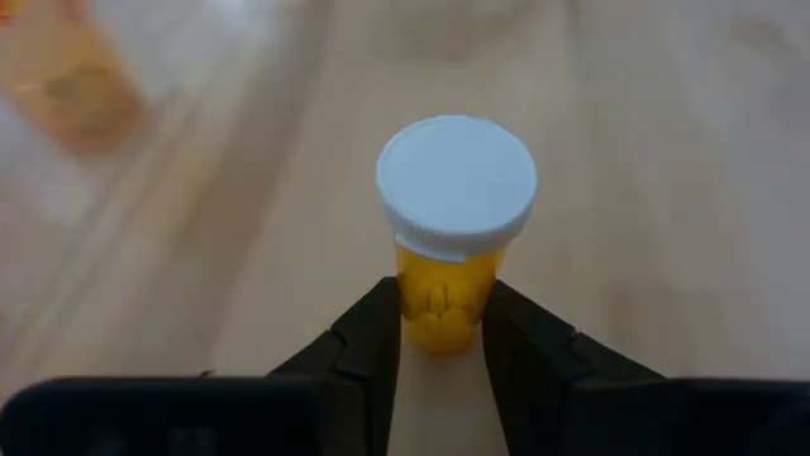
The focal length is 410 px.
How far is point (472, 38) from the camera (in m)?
0.186
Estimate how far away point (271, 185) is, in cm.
14.3
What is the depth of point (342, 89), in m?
0.170
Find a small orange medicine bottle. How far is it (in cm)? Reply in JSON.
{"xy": [457, 170], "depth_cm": 6.7}
